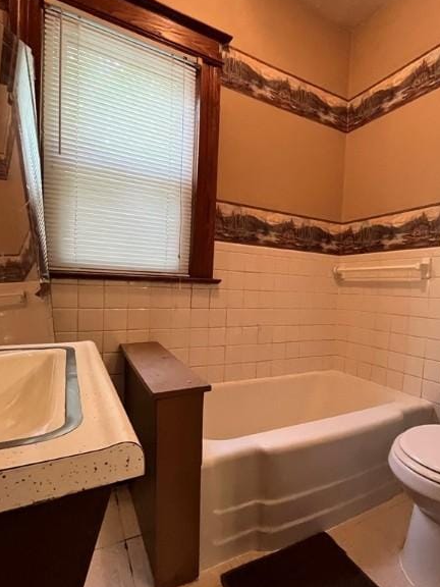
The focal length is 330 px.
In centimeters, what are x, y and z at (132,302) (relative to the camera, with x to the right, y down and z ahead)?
(-45, 5, 180)

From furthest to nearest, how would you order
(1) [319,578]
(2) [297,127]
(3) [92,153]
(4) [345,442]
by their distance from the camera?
(2) [297,127]
(3) [92,153]
(4) [345,442]
(1) [319,578]

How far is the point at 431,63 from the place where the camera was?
181 centimetres

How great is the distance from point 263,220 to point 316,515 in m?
1.59

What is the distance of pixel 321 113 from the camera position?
2.23m

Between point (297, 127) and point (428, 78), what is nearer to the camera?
point (428, 78)

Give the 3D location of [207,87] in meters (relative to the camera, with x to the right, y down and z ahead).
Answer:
(-0.06, -1.14, 1.90)

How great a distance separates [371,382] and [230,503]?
1.28 meters

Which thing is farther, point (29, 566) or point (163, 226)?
point (163, 226)

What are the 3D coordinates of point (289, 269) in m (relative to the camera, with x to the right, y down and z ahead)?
(0.47, -0.16, 2.21)

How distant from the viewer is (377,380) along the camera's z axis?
2.06 meters

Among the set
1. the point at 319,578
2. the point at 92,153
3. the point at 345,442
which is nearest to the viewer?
the point at 319,578

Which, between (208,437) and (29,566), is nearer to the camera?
(29,566)

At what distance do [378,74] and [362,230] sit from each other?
0.98 meters

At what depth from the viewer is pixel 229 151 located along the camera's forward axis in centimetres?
199

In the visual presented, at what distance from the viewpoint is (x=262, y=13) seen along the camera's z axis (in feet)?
6.65

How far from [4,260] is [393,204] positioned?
204cm

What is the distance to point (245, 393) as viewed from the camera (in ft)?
6.71

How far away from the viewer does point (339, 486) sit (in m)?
1.42

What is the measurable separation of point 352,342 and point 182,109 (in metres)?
1.81

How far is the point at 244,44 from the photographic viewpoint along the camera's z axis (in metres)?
1.99

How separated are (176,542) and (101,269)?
125 centimetres

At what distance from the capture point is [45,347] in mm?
976
